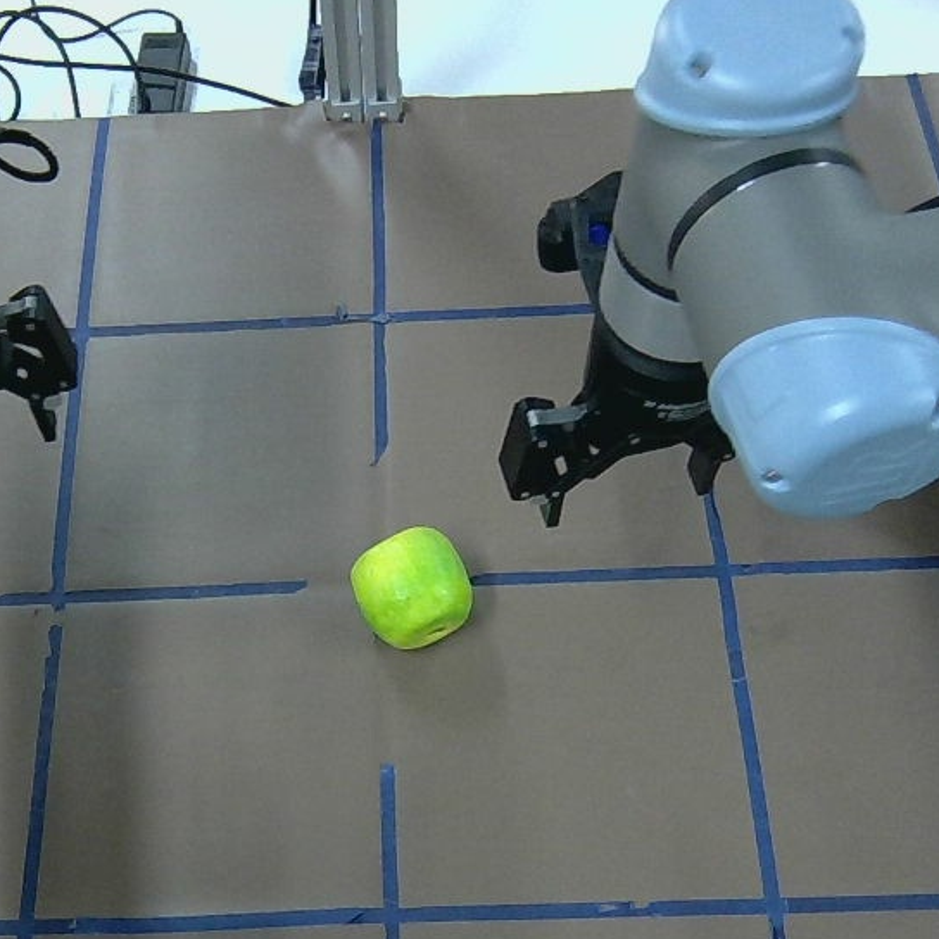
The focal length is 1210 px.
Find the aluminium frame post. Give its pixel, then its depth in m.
(361, 83), 1.035 m
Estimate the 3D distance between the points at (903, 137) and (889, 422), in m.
0.79
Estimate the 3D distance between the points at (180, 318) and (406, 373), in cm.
19.5
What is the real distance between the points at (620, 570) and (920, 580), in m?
0.21
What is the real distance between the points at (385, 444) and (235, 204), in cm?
27.6
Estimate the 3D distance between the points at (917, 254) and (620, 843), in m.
0.48
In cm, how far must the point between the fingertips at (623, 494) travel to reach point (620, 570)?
16.8
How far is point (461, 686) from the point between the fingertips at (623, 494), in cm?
19.9
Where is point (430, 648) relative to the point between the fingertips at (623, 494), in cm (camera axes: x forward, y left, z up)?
14.5, 10.6, -9.6
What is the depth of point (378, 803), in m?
0.82
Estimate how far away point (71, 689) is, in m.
0.86
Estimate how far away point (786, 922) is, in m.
0.77
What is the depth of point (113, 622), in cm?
88.8
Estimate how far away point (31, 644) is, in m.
0.88
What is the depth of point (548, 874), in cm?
79.3
